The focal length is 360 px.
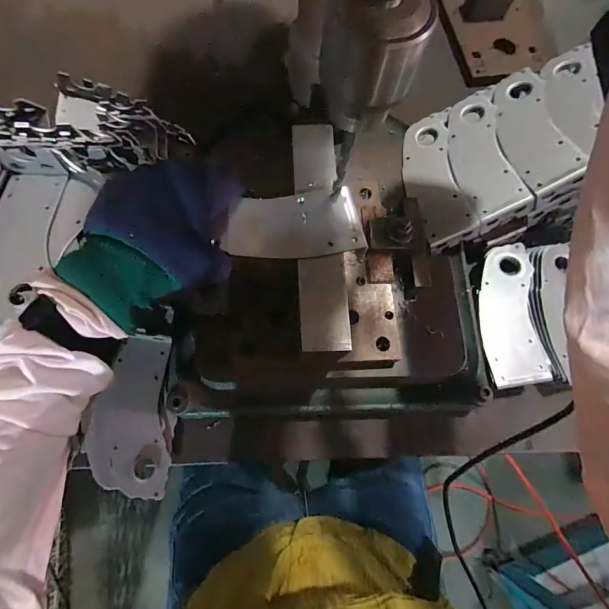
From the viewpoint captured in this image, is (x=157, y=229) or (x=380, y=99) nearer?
(x=380, y=99)

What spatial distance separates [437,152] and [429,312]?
206mm

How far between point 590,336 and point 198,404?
1.153 feet

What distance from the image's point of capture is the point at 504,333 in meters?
0.446

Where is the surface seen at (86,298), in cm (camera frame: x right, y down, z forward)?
(-14.4, -0.5, 23.7)

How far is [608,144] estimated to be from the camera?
189 mm

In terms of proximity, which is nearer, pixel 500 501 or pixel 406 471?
pixel 406 471

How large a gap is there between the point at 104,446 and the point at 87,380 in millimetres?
207

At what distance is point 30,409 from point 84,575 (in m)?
1.095

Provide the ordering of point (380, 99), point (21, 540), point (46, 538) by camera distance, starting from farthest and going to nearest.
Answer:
point (46, 538), point (21, 540), point (380, 99)

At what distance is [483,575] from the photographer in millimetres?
1051

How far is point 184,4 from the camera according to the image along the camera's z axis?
0.630 metres

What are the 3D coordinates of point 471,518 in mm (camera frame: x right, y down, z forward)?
(468, 597, 1081)

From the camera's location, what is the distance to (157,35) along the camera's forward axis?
2.137ft

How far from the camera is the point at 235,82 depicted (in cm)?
57.2

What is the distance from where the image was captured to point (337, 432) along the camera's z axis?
0.450 meters

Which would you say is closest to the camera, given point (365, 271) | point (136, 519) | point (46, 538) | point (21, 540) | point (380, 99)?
point (380, 99)

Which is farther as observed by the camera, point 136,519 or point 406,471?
point 136,519

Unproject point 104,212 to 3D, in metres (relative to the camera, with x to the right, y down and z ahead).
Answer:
(-0.155, -0.072, 0.273)

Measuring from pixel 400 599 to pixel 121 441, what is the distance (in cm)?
31.0

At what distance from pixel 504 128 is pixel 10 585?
24.41 inches

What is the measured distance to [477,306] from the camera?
0.460m

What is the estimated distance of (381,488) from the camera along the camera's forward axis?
567mm
